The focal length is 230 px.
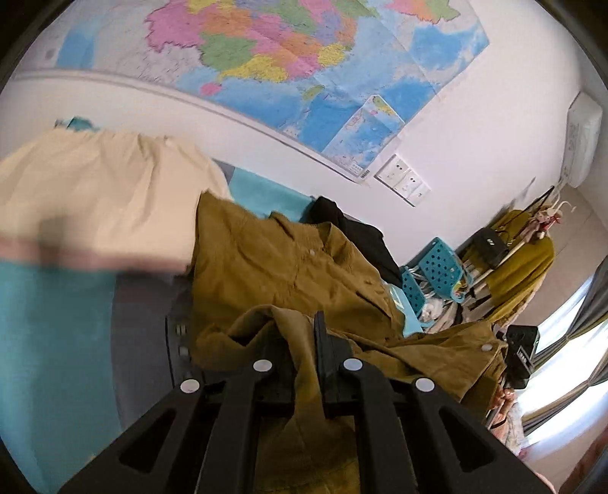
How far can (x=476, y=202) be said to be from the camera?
0.812 metres

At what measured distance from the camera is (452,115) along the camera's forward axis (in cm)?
44.2

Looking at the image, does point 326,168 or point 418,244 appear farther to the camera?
point 418,244

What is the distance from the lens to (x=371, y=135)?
1.528ft

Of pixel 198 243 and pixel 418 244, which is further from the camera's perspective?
pixel 418 244

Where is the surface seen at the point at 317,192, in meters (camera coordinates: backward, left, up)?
(-0.568, -0.037, 0.173)

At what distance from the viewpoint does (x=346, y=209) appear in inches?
25.43

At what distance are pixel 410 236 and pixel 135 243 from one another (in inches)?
35.63

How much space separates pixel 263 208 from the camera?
0.508 m

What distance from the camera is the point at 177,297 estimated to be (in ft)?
0.828

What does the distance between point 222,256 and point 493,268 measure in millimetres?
1317

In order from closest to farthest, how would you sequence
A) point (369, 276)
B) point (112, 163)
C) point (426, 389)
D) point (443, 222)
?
point (426, 389) → point (112, 163) → point (369, 276) → point (443, 222)

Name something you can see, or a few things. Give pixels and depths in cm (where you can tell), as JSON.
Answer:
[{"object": "wall map", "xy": [289, 65], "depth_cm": 30.2}, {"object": "olive-brown jacket", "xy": [281, 266], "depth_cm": 32.1}, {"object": "black garment", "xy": [361, 236], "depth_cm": 60.3}, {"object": "clothes rack", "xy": [508, 255]}]

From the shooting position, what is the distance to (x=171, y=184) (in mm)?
250

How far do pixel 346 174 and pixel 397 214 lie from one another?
11.14 inches

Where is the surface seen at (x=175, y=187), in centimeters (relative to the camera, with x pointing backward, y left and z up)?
(-25.4, 16.0, 9.4)

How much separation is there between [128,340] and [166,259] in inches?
4.12

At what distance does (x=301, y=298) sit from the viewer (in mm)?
322
